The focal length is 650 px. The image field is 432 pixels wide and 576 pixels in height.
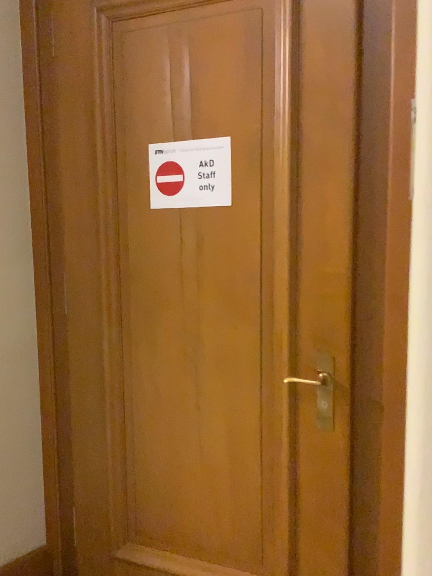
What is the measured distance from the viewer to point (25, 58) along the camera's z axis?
2331mm

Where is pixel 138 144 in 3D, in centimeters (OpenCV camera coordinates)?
(-26, -48, 217)

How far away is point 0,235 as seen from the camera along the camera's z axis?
7.61 ft

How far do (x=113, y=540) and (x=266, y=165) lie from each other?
148cm

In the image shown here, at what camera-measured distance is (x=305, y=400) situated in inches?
78.9

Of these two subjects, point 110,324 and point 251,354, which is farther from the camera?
point 110,324

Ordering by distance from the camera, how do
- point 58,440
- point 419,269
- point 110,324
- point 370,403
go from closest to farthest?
point 419,269
point 370,403
point 110,324
point 58,440

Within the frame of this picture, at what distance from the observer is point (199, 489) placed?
2211 mm

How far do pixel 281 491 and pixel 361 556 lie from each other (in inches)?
12.0

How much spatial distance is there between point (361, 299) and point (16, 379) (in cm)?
131

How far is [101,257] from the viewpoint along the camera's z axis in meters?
2.26

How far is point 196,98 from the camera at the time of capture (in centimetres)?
206

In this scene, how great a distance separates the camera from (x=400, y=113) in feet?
6.02

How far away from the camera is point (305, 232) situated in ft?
6.38

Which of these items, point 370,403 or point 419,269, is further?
point 370,403

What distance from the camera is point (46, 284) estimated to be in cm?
242

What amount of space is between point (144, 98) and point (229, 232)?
537 mm

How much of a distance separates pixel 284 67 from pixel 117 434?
136cm

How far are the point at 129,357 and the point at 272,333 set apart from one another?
56 cm

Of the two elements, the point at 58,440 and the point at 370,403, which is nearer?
the point at 370,403

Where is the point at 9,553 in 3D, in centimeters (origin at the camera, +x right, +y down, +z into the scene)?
(-78, 101, 241)

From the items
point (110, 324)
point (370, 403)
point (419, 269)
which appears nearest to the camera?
point (419, 269)

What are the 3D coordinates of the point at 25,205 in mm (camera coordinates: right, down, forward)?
(-707, -307, 2382)
